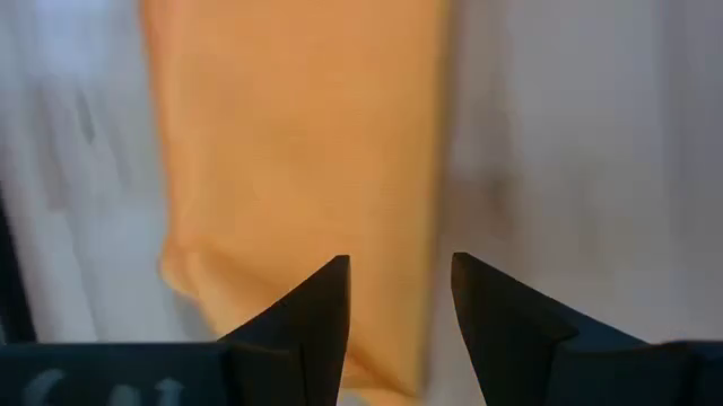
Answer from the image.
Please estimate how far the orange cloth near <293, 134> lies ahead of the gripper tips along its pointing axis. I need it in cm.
7.1
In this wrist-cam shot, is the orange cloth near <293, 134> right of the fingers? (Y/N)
N
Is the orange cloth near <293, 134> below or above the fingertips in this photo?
above
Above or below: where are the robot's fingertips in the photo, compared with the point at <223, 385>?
above
